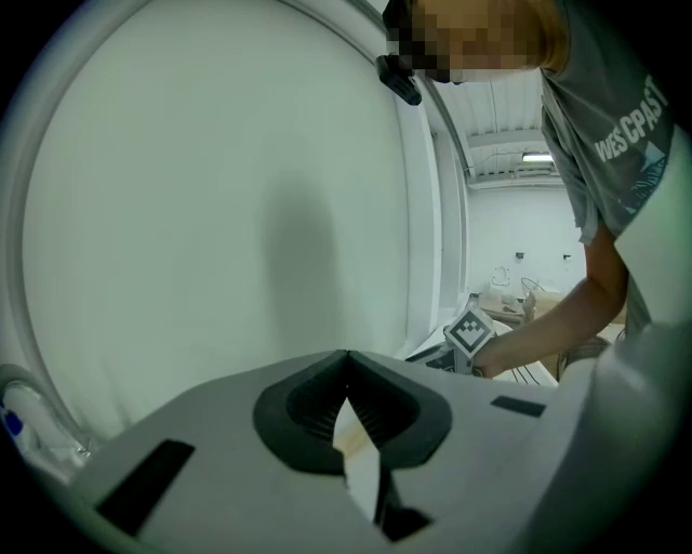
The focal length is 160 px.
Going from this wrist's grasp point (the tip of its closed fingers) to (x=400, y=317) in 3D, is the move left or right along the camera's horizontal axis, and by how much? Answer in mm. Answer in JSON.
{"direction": "right", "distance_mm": 331}

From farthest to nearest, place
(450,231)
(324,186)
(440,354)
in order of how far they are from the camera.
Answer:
(450,231)
(324,186)
(440,354)

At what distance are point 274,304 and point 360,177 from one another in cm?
58.1

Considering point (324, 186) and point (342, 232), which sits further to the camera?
point (342, 232)

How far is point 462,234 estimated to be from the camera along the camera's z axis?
2105 millimetres

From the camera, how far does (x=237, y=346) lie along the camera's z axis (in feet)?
1.109

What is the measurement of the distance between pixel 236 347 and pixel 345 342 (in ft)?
1.291

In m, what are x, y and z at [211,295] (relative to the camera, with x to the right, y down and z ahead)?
(-0.296, 0.047, 0.298)

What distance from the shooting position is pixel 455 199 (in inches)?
59.19

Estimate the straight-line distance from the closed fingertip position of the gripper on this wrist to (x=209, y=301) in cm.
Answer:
35.9

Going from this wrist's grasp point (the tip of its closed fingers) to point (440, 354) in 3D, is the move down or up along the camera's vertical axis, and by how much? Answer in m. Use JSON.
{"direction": "down", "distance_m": 0.099}

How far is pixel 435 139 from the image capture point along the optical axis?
58.43 inches

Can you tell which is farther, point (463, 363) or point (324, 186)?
point (324, 186)

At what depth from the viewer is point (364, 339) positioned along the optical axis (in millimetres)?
710

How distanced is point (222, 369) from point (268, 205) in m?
0.427

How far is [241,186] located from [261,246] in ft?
0.501

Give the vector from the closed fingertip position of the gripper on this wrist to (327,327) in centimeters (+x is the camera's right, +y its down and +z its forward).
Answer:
(-7.4, 12.8, 43.3)

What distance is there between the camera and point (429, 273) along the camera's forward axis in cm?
92.9

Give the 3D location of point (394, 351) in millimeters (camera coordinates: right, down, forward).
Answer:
(304, 488, 963)

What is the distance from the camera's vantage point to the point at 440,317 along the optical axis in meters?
1.341

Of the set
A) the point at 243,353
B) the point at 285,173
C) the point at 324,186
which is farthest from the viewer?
the point at 324,186

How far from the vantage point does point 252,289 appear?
1.201 feet

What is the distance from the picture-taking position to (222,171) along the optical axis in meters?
0.283

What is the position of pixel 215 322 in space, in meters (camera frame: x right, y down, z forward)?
(-0.295, 0.110, 0.304)

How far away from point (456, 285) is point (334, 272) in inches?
64.11

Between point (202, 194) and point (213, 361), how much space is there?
380 mm

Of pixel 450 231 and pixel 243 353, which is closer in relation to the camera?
pixel 243 353
